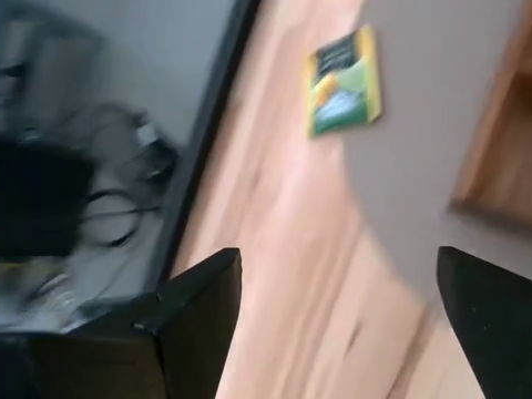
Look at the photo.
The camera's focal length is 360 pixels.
End effector frame, image vertical: up or down toward the yellow-green packet at pixel 340,68?

Up

Is the yellow-green packet at pixel 340,68 still farther away than 50 cm along the line the tool tip is pointing? (yes/no)

No

